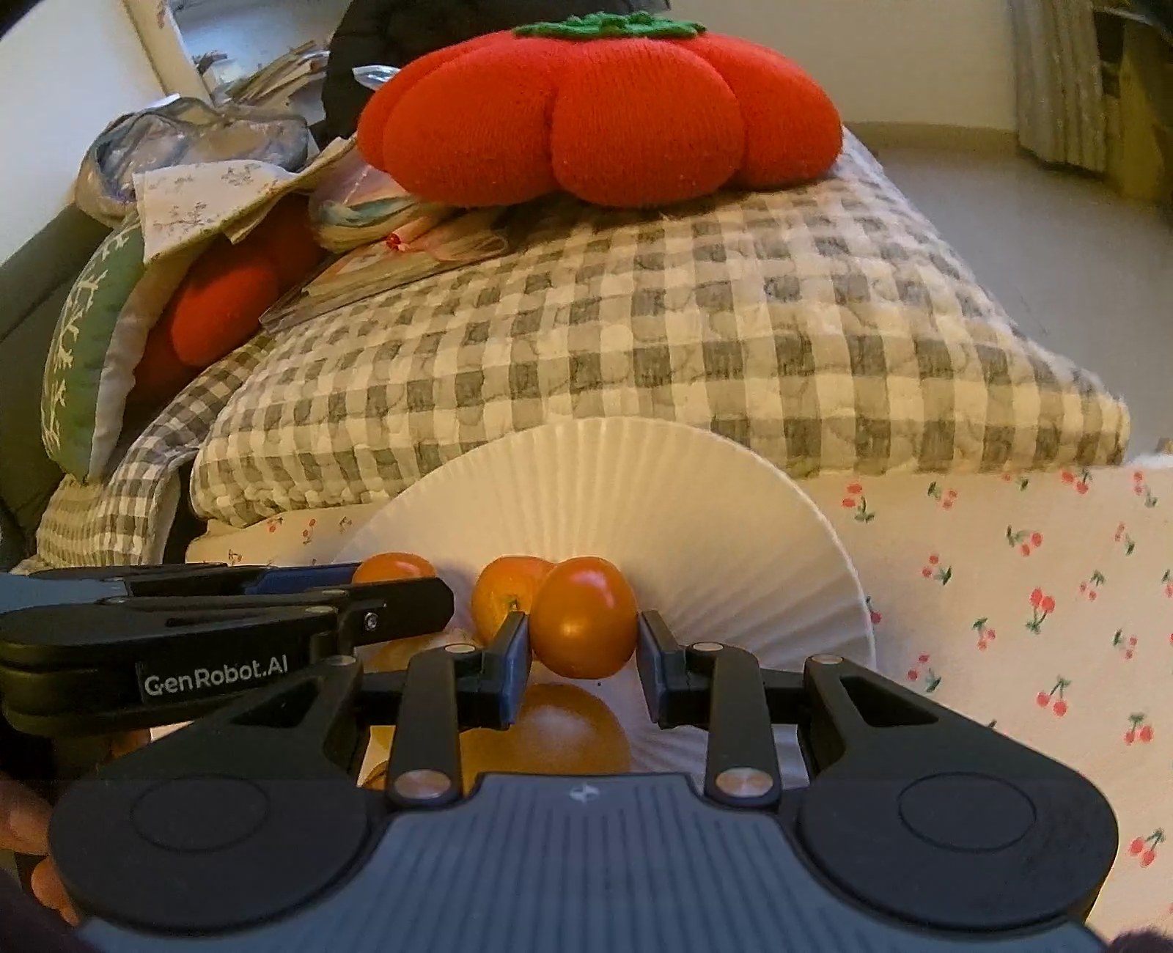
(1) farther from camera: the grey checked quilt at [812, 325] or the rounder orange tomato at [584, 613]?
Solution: the grey checked quilt
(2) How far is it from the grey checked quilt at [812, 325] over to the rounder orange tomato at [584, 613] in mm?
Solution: 156 mm
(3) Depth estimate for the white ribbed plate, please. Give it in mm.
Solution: 178 mm
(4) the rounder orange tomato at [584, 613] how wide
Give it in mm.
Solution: 27 mm
